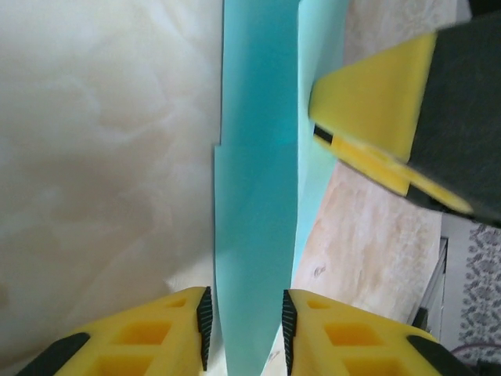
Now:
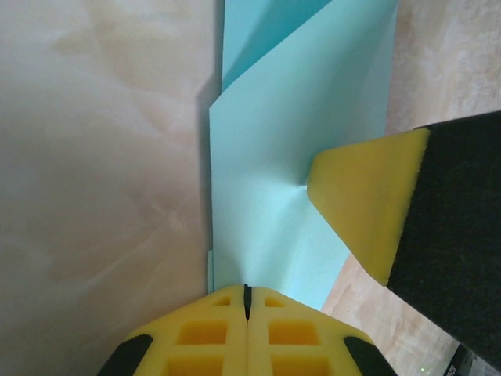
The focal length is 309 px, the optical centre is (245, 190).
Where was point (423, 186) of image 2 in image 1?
moved
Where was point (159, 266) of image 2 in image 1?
[175, 143]
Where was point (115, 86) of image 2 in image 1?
out of view
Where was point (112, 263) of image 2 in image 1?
[141, 128]
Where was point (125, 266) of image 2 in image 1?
[151, 134]
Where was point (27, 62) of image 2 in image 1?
out of view
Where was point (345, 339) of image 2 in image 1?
on the gripper
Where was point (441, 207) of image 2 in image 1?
moved
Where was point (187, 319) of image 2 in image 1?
on the gripper
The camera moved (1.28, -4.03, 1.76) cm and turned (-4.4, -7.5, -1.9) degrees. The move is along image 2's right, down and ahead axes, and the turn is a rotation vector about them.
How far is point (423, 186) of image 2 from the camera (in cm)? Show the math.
In image 1: it moved, so can't triangulate
Estimated depth: about 6.0 cm
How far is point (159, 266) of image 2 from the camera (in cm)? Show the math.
In image 1: (175, 143)
Lens distortion: small
With the camera's turn undone = (175, 143) rotated by (4.4, 7.5, 1.9) degrees = (218, 118)
Shift in y = 118 - 266 = -148 px
Pixels from centre = 118 - 190 = -72 px
Depth = (focal length * move down - pixels from centre * move ahead) / shift = (309 * (-4.03) - (-72) * 1.76) / (-148) = (-1245.27 - (-126.72)) / (-148) = -1118.55 / (-148) = 7.6 cm
